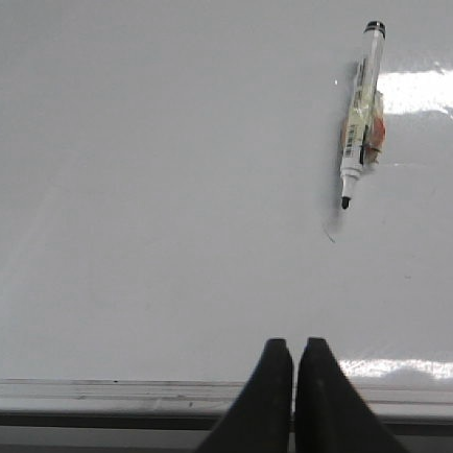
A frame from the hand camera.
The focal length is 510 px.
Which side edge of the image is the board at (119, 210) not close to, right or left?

right

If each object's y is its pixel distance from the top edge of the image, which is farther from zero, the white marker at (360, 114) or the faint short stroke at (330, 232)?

the faint short stroke

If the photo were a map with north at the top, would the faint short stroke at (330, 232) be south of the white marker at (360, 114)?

yes

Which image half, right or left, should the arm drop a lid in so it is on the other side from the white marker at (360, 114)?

left

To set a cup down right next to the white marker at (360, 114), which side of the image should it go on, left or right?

right

